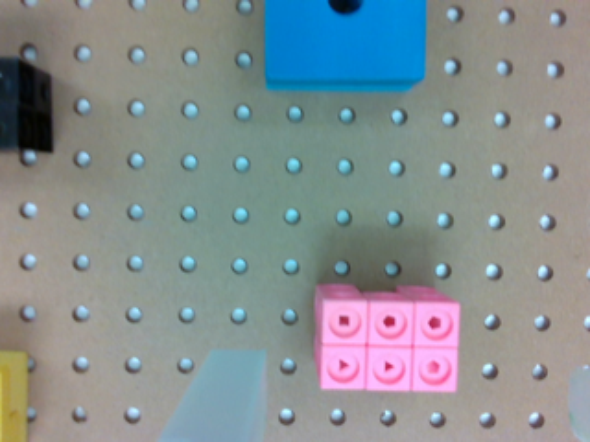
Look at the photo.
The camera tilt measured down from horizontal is 86°.
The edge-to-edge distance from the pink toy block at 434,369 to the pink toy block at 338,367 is 20 millimetres.
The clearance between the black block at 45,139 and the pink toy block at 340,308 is 140 millimetres.
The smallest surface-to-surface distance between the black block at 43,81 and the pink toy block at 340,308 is 149 millimetres.
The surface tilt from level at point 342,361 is 7°.
